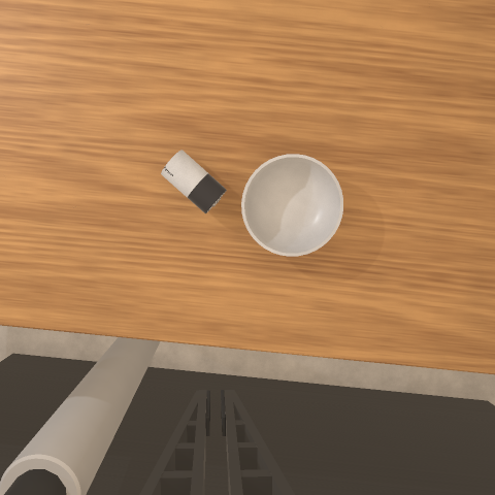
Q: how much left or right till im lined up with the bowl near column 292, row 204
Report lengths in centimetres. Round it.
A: Roughly 8 centimetres to the right.
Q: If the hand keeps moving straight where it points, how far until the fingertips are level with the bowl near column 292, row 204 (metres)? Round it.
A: The bowl near column 292, row 204 is 0.31 metres ahead.
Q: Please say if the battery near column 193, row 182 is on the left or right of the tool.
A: left
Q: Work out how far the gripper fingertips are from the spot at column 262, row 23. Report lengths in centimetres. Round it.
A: Around 41 centimetres to the spot at column 262, row 23.
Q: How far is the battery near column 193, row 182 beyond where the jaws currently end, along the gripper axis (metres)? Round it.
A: 0.29 metres from the fingertips.
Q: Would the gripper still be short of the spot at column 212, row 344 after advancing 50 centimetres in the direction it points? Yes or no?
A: No
